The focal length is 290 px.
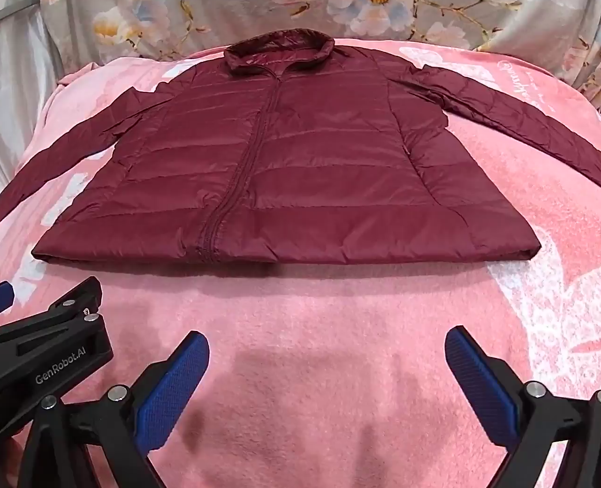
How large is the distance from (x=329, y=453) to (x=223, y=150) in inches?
12.24

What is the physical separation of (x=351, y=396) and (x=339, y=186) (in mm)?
168

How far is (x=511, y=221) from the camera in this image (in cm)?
19.8

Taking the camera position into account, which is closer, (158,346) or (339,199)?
(158,346)

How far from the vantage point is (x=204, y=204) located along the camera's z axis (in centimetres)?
23.9

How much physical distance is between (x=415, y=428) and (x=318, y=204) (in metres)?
0.181

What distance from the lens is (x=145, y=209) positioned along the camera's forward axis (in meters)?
0.250

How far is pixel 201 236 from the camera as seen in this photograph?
201 mm

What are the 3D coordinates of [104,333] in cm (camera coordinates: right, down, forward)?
(-8.0, 3.5, 9.3)

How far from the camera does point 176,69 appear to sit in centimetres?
57.0

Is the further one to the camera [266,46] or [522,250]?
[266,46]

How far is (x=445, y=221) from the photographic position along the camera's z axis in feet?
0.649

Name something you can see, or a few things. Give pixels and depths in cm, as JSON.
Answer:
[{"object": "pink blanket", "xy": [559, 269], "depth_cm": 19.1}]

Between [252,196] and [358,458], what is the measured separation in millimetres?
216

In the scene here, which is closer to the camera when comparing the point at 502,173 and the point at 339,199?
the point at 339,199

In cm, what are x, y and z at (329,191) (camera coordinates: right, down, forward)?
(2.4, -4.5, 24.1)

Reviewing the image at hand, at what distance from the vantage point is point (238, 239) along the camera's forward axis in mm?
197

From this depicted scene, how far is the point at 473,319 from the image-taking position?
0.182 meters
